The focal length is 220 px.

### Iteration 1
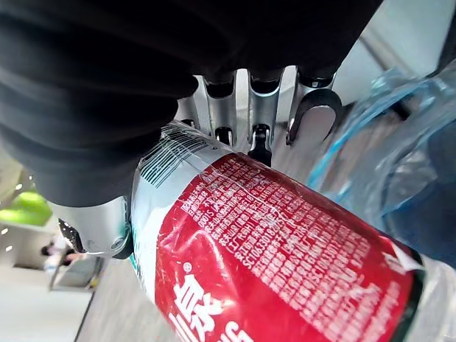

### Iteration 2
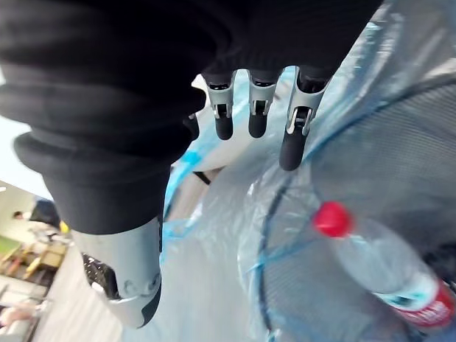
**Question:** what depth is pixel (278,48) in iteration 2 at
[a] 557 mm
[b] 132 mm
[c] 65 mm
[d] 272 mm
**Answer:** c

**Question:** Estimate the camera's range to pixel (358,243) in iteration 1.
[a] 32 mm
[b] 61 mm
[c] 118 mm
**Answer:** b

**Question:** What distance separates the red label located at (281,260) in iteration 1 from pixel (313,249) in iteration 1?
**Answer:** 9 mm

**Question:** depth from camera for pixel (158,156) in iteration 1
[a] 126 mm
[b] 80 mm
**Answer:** b

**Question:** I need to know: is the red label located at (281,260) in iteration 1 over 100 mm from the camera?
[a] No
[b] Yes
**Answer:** a

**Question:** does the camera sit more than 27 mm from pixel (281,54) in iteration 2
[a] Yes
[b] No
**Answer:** a

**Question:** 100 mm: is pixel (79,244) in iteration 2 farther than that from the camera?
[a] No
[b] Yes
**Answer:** a

